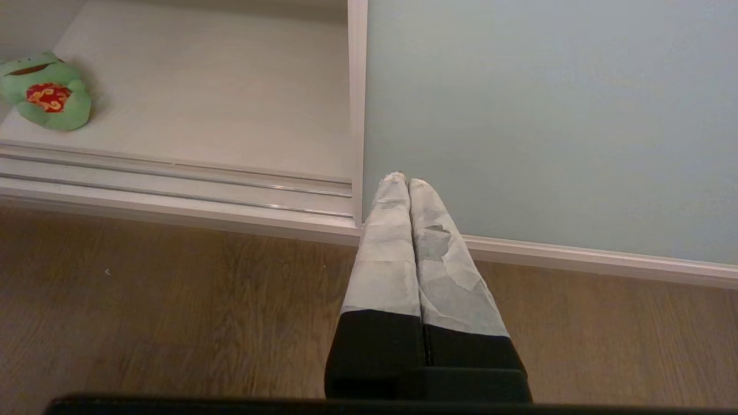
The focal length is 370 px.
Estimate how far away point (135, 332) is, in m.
0.661
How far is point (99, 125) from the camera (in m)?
0.749
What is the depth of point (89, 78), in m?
0.794
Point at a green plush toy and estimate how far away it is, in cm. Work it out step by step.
Pixel: (42, 85)
Endpoints: (35, 56), (54, 129)
Size in pixels = √((54 - 35)² + (129 - 56)²) = 75 px
Real size ≈ 15.1 cm
Distance = focal length · real size / size in pixels = 370 · 15.1 / 75 = 74.5 cm
